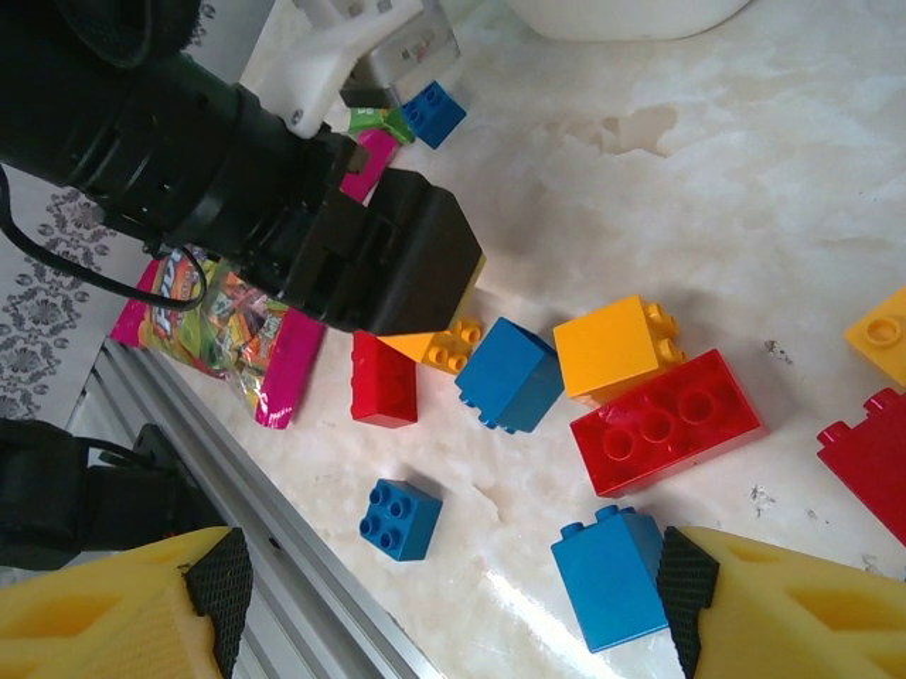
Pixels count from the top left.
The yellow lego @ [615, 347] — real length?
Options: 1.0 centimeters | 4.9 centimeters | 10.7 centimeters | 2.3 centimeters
4.9 centimeters

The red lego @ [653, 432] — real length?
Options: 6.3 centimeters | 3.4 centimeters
6.3 centimeters

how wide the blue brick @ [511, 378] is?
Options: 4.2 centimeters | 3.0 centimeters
4.2 centimeters

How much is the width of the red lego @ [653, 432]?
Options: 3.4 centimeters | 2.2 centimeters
3.4 centimeters

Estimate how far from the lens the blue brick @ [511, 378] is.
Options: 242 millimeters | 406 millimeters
242 millimeters

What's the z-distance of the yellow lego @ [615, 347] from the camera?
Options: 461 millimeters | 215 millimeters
215 millimeters

